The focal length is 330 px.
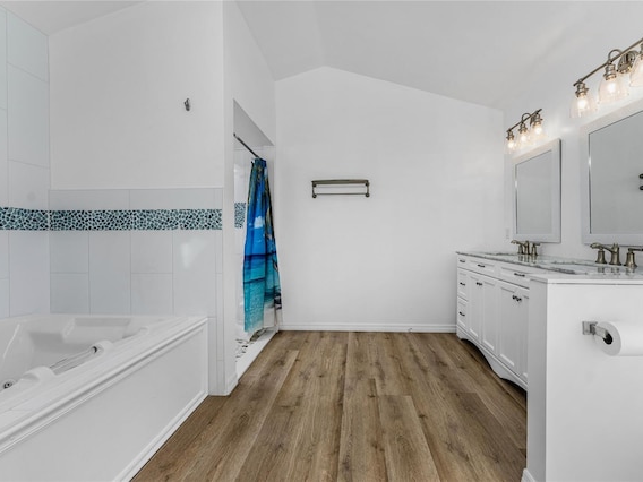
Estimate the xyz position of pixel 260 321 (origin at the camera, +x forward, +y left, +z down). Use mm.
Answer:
(3169, 565, 765)

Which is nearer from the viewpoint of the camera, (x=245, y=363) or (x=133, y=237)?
(x=133, y=237)

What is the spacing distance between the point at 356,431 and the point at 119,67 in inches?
99.6

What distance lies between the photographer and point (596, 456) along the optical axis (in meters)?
1.18

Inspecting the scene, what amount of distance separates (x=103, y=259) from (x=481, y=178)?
3.30m

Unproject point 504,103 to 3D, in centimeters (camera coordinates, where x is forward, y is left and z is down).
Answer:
(317, -177, -133)

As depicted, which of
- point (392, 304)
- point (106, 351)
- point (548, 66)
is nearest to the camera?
point (106, 351)

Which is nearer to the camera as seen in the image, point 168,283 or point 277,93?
point 168,283

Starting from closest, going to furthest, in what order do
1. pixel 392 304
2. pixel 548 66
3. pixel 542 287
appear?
pixel 542 287 < pixel 548 66 < pixel 392 304

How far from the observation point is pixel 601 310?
118 cm

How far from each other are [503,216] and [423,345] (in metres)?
1.51

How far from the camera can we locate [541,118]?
8.47 feet

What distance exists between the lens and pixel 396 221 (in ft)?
11.1

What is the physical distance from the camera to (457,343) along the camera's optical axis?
3.02 metres

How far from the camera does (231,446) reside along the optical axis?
1564 millimetres

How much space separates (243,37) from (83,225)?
1715 mm

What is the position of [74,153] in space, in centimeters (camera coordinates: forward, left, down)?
(216, 156, -56)

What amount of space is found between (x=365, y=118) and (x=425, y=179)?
0.88 metres

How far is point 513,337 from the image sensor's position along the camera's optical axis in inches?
81.3

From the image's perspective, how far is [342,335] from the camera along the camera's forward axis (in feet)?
10.8

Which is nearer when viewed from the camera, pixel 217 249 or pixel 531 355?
pixel 531 355

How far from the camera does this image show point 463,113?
3.34m

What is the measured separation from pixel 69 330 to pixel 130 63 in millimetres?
1641
